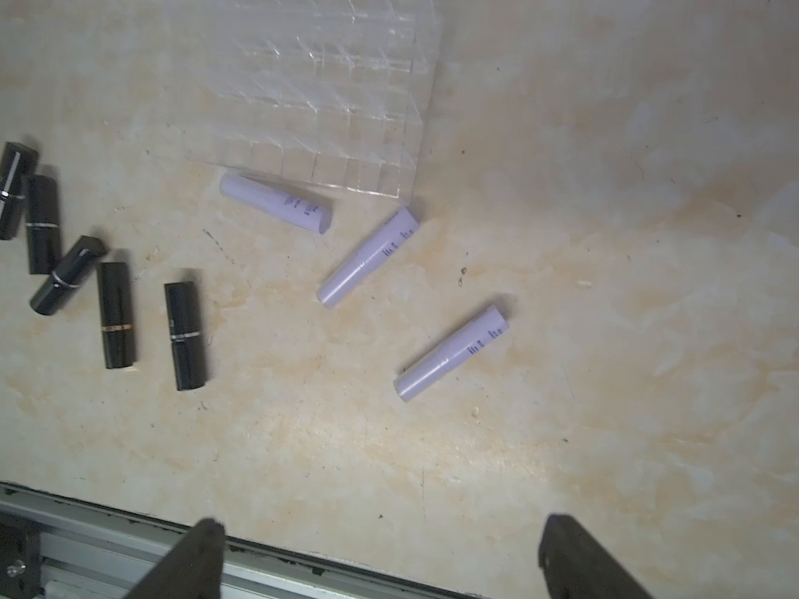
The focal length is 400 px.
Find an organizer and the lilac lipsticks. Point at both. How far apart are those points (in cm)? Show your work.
Organizer: at (324, 69), depth ≈ 26.8 cm
Lilac lipsticks: at (451, 352), depth ≈ 25.1 cm
Difference across the image ≈ 19.2 cm
Depth difference = 26.8 - 25.1 = 1.7 cm
Distance = sqrt(difference across the image^2 + depth difference^2) = sqrt(19.2^2 + 1.7^2) = 19.3 cm
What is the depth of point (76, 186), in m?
0.330
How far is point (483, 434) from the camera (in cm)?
26.3
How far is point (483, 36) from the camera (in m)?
0.241
